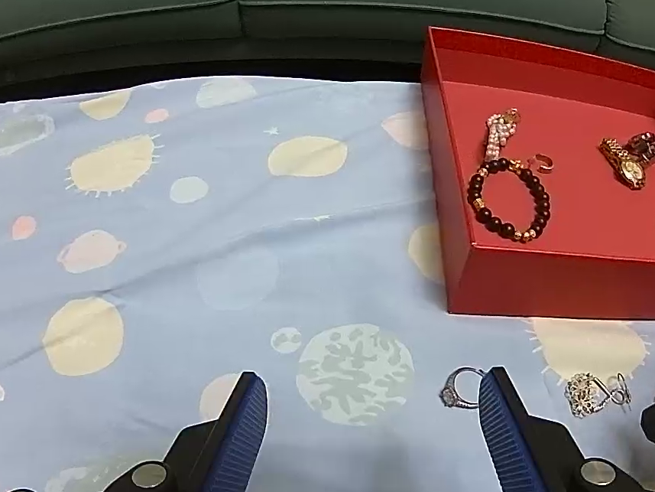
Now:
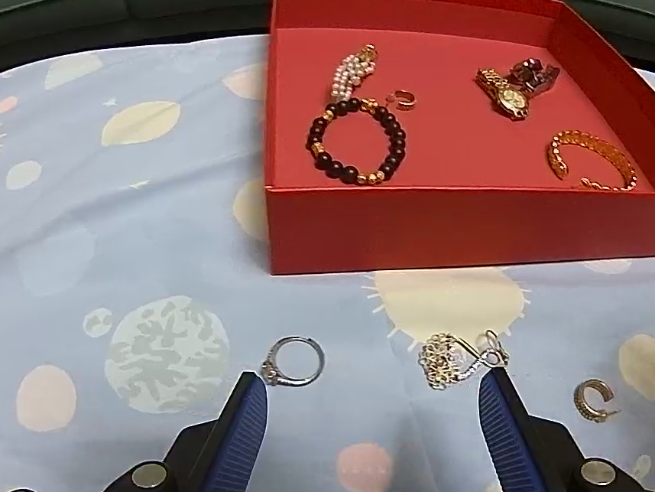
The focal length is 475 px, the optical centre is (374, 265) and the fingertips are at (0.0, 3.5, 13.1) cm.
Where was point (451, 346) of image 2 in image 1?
[590, 383]
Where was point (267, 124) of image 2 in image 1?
[440, 177]
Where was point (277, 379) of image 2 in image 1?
[455, 402]
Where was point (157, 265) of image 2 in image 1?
[343, 294]
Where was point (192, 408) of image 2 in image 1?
[379, 423]
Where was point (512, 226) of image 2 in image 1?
[644, 290]
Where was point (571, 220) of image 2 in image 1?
out of view
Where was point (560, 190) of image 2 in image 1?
out of view
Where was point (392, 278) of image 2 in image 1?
[546, 325]
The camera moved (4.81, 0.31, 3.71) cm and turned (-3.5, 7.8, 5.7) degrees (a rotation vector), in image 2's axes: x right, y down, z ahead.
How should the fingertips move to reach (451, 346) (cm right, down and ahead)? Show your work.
In image 1: (590, 383)
Lens distortion: too large to triangulate
Depth by eye ≈ 18.4 cm
Right of the camera = (x - centre x) * depth / focal length = (451 - 374) * 18.4 / 475 = 3.0 cm
Down from the camera = (y - centre y) * depth / focal length = (346 - 265) * 18.4 / 475 = 3.1 cm
From the fingertips = (right, down, depth) - fingertips = (3.0, 3.1, 18.4) - (0.0, 3.5, 13.1) = (3.0, -0.4, 5.3) cm
Would the fingertips close on that exact spot? no
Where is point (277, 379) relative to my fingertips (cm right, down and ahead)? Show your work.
In image 1: (455, 402)
Lens distortion: small
Without the rotation = (455, 402) rotated by (3.5, -7.8, -5.7) degrees = (400, 364)
Parallax in x = 400 - 277 = 123 px
Pixels from centre = 400 - 374 = 26 px
Depth = (focal length * move right - pixels from centre * move ahead) / parallax = (475 * 4.81 - 26 * 3.71) / 123 = (2284.75 - 96.46) / 123 = 2188.29 / 123 = 17.8 cm
Right of the camera ≈ -3.8 cm
Down from the camera ≈ 4.4 cm
From the fingertips = (right, down, depth) - fingertips = (-3.8, 4.4, 17.8) - (0.0, 3.5, 13.1) = (-3.8, 0.9, 4.7) cm
Would the fingertips close on that exact spot? no
